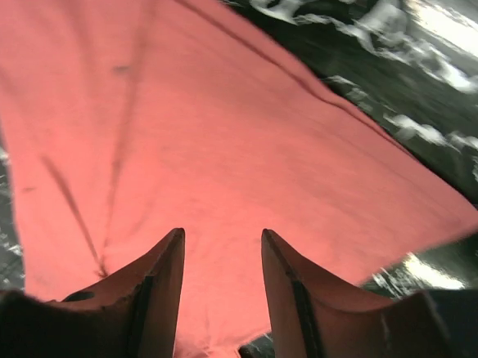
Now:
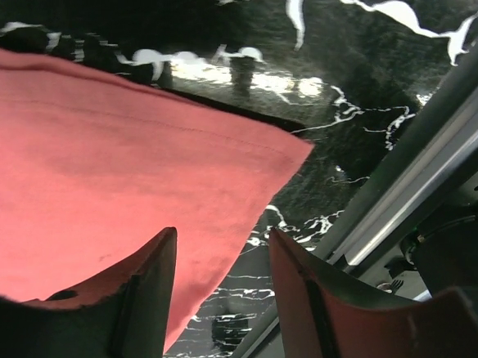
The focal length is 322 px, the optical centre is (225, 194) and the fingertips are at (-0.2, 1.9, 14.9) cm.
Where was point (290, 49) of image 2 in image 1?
out of view
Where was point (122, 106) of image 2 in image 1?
[368, 144]
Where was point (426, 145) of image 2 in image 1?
out of view
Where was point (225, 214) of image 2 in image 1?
[378, 246]
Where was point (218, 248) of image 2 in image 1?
[353, 267]
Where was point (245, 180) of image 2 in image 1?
[413, 226]
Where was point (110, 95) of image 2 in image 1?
[364, 134]
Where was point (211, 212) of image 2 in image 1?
[369, 240]
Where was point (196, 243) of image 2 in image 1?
[339, 257]
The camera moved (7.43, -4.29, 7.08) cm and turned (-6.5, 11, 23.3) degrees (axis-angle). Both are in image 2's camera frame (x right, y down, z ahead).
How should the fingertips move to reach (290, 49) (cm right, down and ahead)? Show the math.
Match in image 1: out of view, so can't triangulate
Depth ≈ 13.3 cm
Right of the camera = (x - centre x) × depth / focal length = (290 - 225) × 13.3 / 322 = 2.7 cm
Down from the camera = (y - centre y) × depth / focal length = (49 - 194) × 13.3 / 322 = -6.0 cm
From the fingertips = (right, down, depth) - fingertips = (2.7, -6.0, 13.3) - (-0.2, 1.9, 14.9) = (2.9, -7.9, -1.6) cm
If I closed now, would that point be between the fingertips? no
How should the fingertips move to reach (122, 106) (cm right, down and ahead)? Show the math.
Match in image 1: (368, 144)
Lens distortion: small
Without the rotation = (368, 144) rotated by (6.5, -11, -23.3) degrees = (267, 71)
Disparity in x = 267 - 122 = 145 px
Pixels from centre = 267 - 225 = 42 px
Depth = (focal length × move right - pixels from centre × move ahead) / disparity = (322 × 7.43 - 42 × 7.08) / 145 = (2392.46 - 297.36) / 145 = 2095.1 / 145 = 14.4 cm
Right of the camera = (x - centre x) × depth / focal length = (122 - 225) × 14.4 / 322 = -4.6 cm
Down from the camera = (y - centre y) × depth / focal length = (106 - 194) × 14.4 / 322 = -3.9 cm
From the fingertips = (right, down, depth) - fingertips = (-4.6, -3.9, 14.4) - (-0.2, 1.9, 14.9) = (-4.4, -5.8, -0.5) cm
If I closed now, would that point be between the fingertips? no
